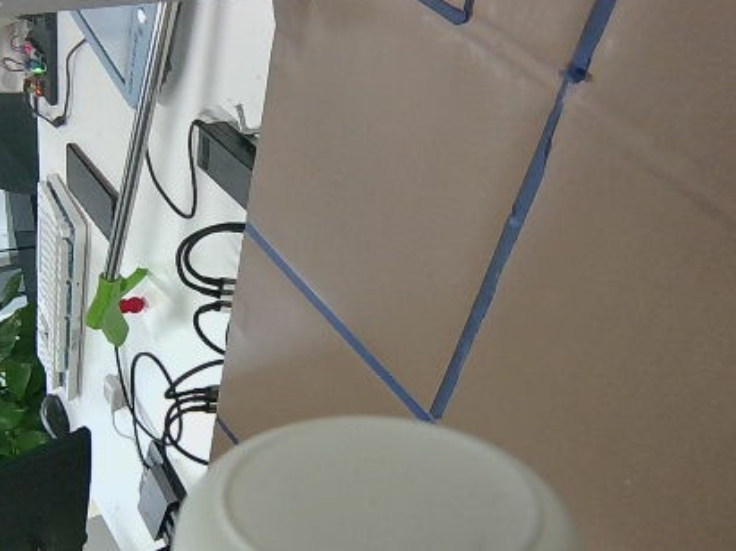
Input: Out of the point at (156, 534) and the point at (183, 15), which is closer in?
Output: point at (183, 15)
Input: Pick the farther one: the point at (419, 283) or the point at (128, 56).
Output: point at (128, 56)
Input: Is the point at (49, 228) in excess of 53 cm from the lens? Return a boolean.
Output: true
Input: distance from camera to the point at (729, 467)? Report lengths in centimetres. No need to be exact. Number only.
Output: 39
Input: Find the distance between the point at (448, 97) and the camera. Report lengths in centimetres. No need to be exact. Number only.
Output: 47
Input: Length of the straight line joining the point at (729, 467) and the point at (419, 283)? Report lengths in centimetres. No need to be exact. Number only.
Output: 21
